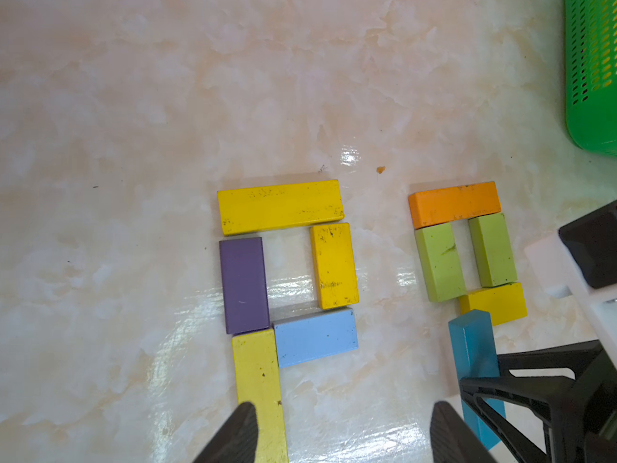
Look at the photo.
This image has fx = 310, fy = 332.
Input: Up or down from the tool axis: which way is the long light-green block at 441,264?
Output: In the gripper's frame, pointing straight at the long light-green block at 441,264 requires the gripper to move down.
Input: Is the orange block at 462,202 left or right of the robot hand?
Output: From what I can see, right.
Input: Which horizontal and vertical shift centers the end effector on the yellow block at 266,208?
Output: Slide 0.059 metres to the left and 0.004 metres up.
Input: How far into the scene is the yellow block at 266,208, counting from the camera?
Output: 0.228 metres or so.
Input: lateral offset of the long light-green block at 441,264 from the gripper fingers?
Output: 0.079 metres to the right, roughly.
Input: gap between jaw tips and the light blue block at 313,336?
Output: I estimate 0.135 metres.
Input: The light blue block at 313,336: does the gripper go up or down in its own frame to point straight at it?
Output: In the tool frame, pointing straight at the light blue block at 313,336 requires the gripper to move down.
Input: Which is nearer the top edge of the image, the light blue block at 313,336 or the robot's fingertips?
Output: The light blue block at 313,336 is closer to the top edge than the robot's fingertips.
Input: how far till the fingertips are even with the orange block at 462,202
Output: About 0.202 metres along the axis.
